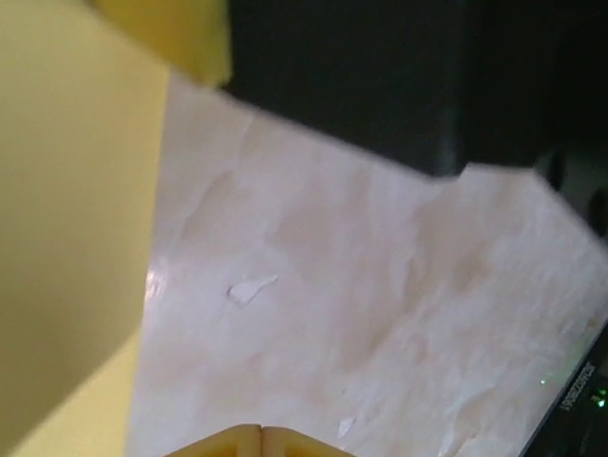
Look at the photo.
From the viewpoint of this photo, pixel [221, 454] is 3.1 inches away.
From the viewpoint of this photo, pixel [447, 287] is 8.5 inches away.
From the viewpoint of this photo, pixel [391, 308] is 7.5 inches away.
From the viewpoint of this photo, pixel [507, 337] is 10.6 inches away.
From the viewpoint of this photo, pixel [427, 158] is 3.1 inches away.
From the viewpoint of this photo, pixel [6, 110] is 3.6 inches away.
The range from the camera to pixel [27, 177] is 3.7 inches.
